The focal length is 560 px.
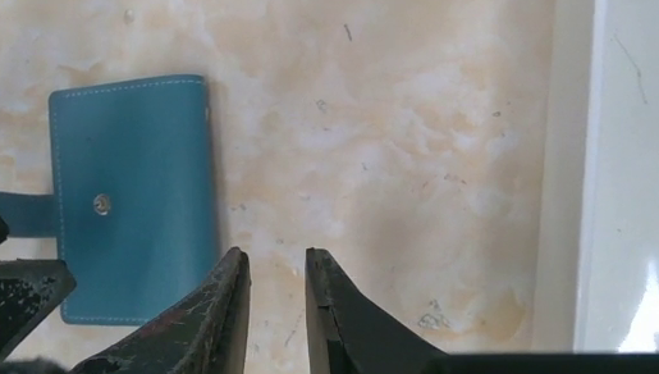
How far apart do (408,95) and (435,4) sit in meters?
0.04

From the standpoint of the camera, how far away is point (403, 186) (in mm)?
221

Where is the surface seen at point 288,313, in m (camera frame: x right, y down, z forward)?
(-0.018, 0.053, 0.234)

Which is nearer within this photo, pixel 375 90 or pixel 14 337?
pixel 14 337

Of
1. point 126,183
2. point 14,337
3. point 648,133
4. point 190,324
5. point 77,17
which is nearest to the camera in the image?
point 190,324

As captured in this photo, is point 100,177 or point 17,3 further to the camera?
point 17,3

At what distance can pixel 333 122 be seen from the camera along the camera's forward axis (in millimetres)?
228

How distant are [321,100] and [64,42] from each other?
134mm

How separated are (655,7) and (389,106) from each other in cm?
9.8

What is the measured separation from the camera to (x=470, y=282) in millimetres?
215

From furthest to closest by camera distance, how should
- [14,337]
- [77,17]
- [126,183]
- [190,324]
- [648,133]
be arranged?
[77,17]
[126,183]
[648,133]
[14,337]
[190,324]

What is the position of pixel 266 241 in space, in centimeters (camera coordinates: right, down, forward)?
(-2.7, 2.3, 23.6)

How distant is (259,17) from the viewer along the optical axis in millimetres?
235

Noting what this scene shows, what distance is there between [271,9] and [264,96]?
0.122 feet

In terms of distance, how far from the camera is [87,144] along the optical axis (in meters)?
0.23

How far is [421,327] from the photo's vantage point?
0.722 ft

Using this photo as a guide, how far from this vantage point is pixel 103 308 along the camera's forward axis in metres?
0.23

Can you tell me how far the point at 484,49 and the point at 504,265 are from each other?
82mm

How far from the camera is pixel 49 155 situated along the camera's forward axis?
0.26 meters

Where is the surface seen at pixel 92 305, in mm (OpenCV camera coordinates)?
(-103, 51, 234)

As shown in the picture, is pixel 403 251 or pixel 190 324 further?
pixel 403 251

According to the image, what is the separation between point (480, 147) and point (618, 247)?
0.193 feet

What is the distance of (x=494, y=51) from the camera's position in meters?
0.21
